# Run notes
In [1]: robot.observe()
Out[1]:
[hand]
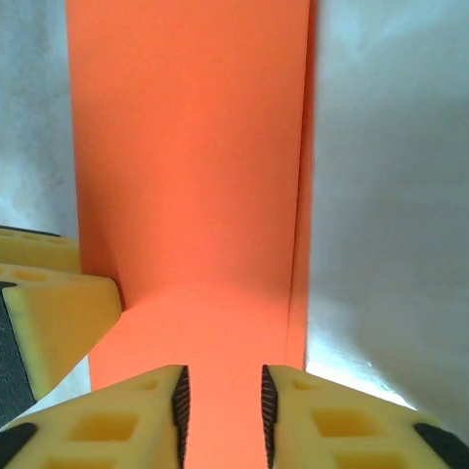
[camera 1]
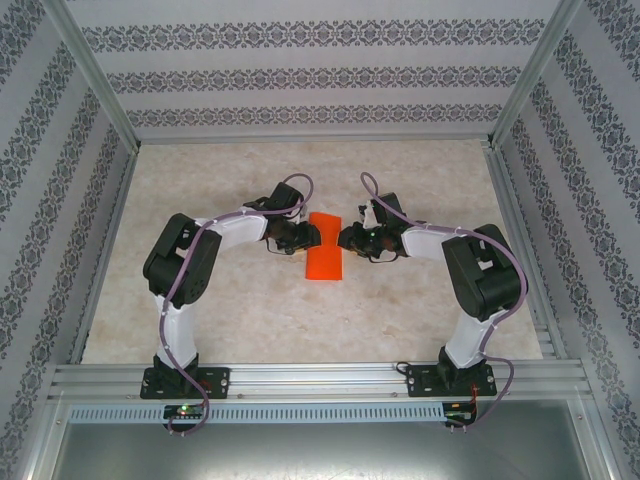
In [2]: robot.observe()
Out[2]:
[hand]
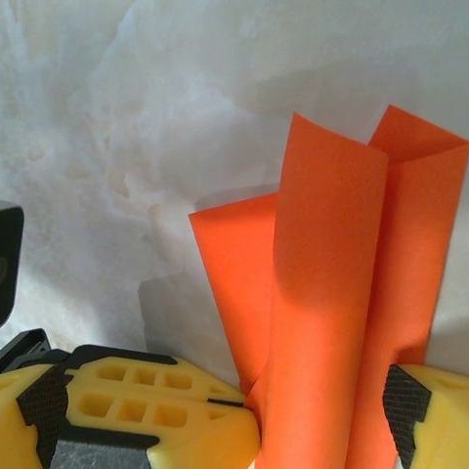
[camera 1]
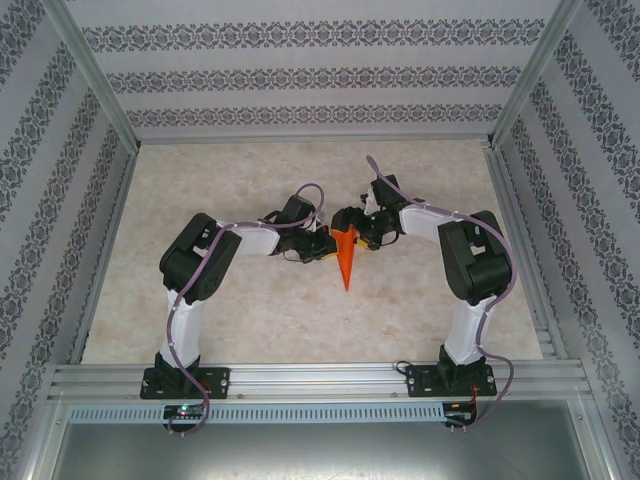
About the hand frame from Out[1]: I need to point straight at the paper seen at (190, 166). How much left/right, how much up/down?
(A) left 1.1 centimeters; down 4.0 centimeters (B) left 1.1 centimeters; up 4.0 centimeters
(B) left 1.1 centimeters; up 4.0 centimeters
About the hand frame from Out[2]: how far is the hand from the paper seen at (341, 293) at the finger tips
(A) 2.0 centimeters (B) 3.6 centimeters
(B) 3.6 centimeters
